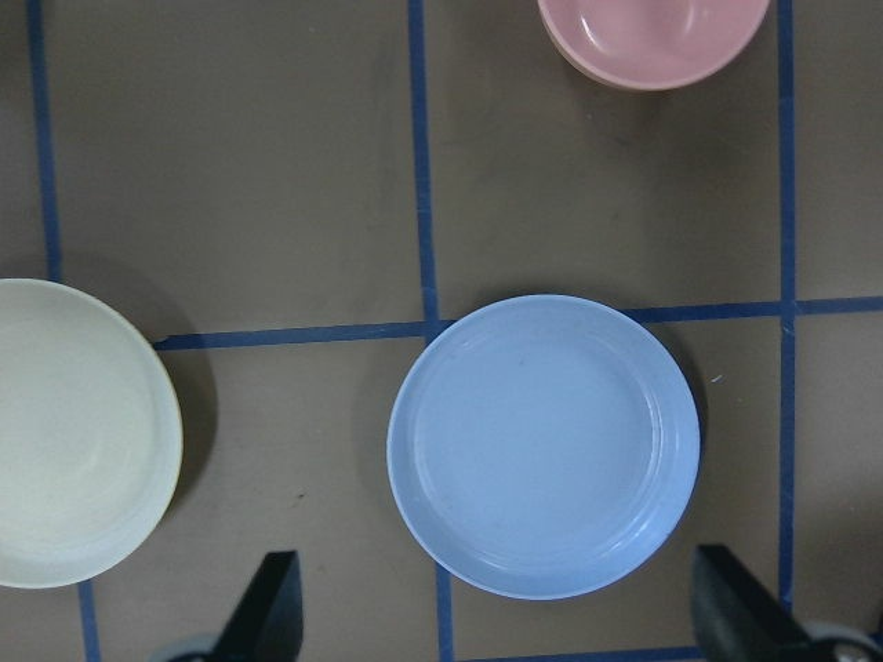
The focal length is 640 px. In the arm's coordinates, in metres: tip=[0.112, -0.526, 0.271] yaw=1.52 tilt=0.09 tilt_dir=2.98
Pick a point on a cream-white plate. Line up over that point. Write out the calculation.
Cream-white plate: at (76, 436)
Spot straight below the gripper: (460, 409)
Error right in the picture ≈ -0.255 m
Error up in the picture ≈ -0.013 m
Picture right, in the arm's axes = (cos(yaw), sin(yaw)) = (cos(1.52), sin(1.52)) = (0.051, 0.999)
Picture up, in the arm's axes = (-sin(yaw), cos(yaw)) = (-0.999, 0.051)
Move = error right × picture right + error up × picture up = -0.255 × (0.051, 0.999) + (-0.013) × (-0.999, 0.051) = (0.000, -0.255) m
Target = tip + move = (0.112, -0.526) + (0.000, -0.255) = (0.112, -0.781) m
Length of the move = √(0.000² + (-0.255)²) = 0.255 m
Lined up before the move (within 0.02 m)? 0.255 ≥ 0.02, so no
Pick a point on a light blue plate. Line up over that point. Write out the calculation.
Light blue plate: at (541, 444)
Spot straight below the gripper: (460, 409)
Error right in the picture ≈ 0.054 m
Error up in the picture ≈ -0.025 m
Picture right, in the arm's axes = (cos(yaw), sin(yaw)) = (cos(1.52), sin(1.52)) = (0.051, 0.999)
Picture up, in the arm's axes = (-sin(yaw), cos(yaw)) = (-0.999, 0.051)
Move = error right × picture right + error up × picture up = 0.054 × (0.051, 0.999) + (-0.025) × (-0.999, 0.051) = (0.028, 0.053) m
Target = tip + move = (0.112, -0.526) + (0.028, 0.053) = (0.140, -0.473) m
Length of the move = √(0.028² + 0.053²) = 0.060 m
Lined up before the move (within 0.02 m)? 0.060 ≥ 0.02, so no
